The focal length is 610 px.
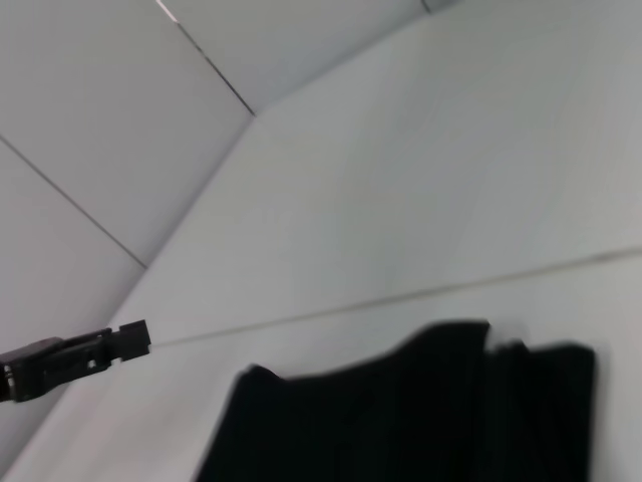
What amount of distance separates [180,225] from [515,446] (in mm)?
763

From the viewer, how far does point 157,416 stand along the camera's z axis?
1.913 ft

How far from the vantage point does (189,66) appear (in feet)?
3.541

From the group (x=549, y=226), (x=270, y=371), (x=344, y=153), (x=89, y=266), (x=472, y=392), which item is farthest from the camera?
(x=89, y=266)

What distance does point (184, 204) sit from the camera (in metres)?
1.027

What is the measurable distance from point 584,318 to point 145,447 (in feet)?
1.308

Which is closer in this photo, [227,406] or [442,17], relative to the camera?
[227,406]

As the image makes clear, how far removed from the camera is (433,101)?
0.694 metres

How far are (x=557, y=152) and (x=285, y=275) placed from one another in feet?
0.938

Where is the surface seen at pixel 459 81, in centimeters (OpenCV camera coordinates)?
(14.9, -18.1, 68.8)

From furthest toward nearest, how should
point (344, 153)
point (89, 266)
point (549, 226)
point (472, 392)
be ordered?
point (89, 266)
point (344, 153)
point (549, 226)
point (472, 392)

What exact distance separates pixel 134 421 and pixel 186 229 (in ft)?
1.301

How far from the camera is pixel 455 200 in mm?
520

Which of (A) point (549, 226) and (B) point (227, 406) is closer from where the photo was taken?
(A) point (549, 226)

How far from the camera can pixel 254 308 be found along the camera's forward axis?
0.614m

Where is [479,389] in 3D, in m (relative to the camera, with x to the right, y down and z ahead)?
(0.085, 0.082, 0.341)

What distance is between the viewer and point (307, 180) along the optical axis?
77.3cm

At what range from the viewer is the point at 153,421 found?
0.581 meters

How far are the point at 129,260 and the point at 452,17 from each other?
593mm

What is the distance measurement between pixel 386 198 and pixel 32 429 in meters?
0.561

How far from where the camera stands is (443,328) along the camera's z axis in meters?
0.398

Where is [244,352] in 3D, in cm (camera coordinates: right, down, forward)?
(-7.7, 10.2, 56.4)

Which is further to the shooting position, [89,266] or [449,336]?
[89,266]
